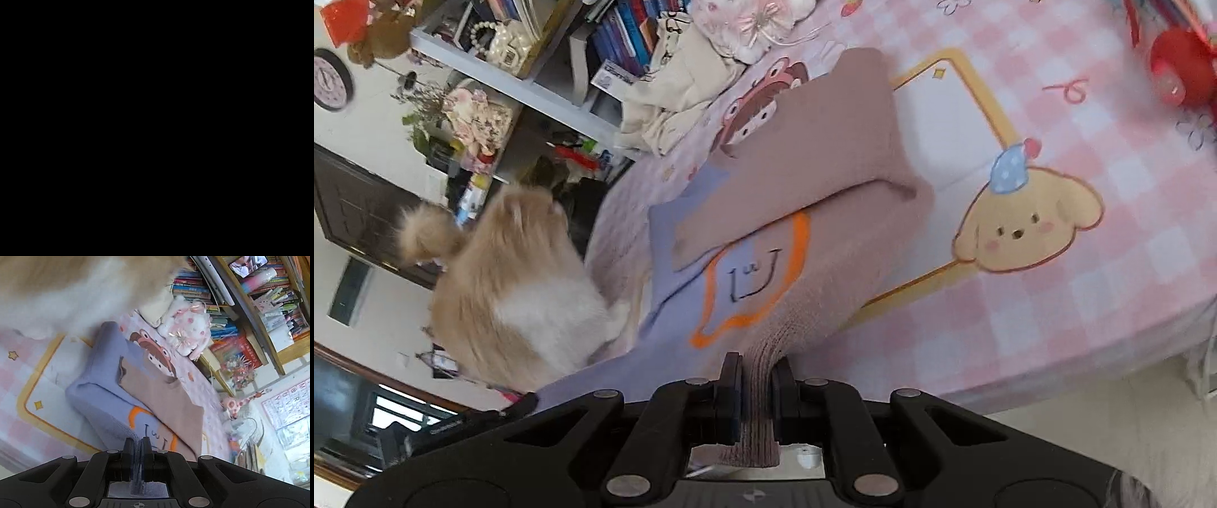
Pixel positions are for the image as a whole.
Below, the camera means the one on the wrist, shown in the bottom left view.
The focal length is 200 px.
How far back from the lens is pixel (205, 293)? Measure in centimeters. 71.3 centimeters.
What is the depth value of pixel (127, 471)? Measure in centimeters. 9.5 centimeters.
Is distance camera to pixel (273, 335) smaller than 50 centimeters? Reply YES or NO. NO.
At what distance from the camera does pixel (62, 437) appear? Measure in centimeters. 24.8 centimeters.
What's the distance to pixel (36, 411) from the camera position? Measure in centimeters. 23.6 centimeters.
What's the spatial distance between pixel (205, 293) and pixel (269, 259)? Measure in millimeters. 297 millimeters.
